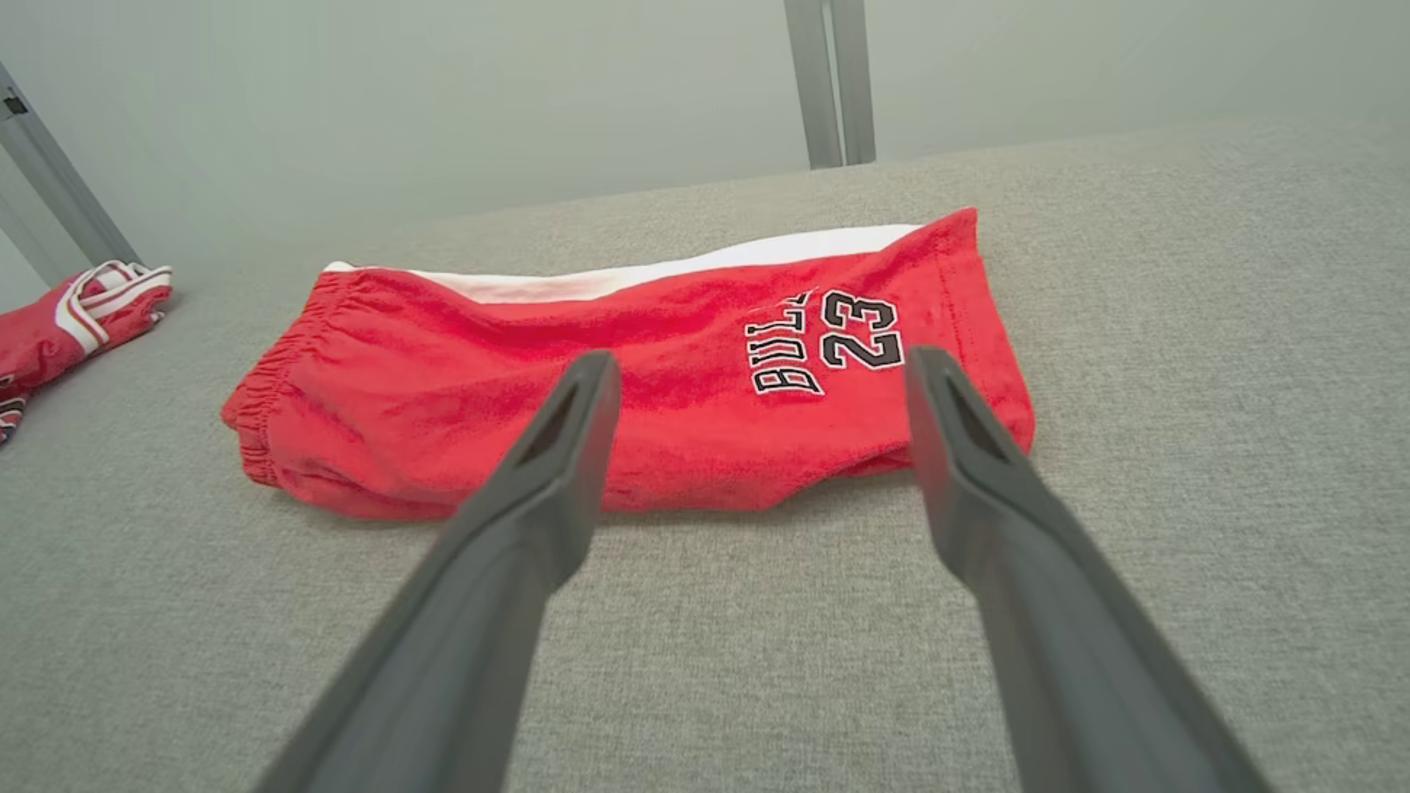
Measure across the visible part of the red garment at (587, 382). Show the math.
Physical size ~ 31.9 cm
Endpoints: (222, 414), (1009, 347)
Size in pixels = sqrt((1009 - 222)**2 + (414 - 347)**2) = 790 px
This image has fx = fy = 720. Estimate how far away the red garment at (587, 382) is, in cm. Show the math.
Distance from the camera = focal length * physical size / size in pixels = 720 * 31.9 / 790 = 29.1 cm
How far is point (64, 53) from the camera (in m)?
0.841
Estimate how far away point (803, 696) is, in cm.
20.0
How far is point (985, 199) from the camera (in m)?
0.399
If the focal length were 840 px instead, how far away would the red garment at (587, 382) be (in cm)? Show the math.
Distance from the camera = focal length * physical size / size in pixels = 840 * 31.9 / 790 = 33.9 cm
